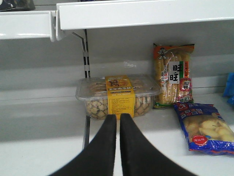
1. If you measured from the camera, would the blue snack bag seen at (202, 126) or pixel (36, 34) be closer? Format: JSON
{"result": "pixel (36, 34)"}
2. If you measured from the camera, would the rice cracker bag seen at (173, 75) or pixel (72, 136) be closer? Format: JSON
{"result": "pixel (72, 136)"}
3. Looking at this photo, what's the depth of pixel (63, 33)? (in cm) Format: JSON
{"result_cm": 23.4}
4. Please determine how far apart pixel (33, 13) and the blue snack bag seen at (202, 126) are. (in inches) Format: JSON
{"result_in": 16.1}
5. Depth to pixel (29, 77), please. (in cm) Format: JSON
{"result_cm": 59.6}
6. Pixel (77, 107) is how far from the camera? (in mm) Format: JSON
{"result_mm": 601}
